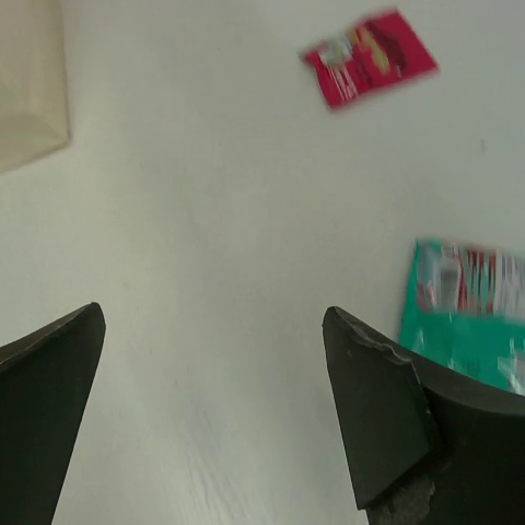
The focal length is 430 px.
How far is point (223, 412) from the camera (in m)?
0.334
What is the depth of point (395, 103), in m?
0.389
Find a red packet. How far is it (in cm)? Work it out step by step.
Location: (380, 54)
Edges: (317, 76), (417, 38)
Apparent size = √((417 - 317)² + (76 - 38)²) = 107 px
Real size ≈ 10.1 cm
Depth = focal length × real size / apparent size = 430 × 10.1 / 107 = 40.6 cm
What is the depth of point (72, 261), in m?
0.414
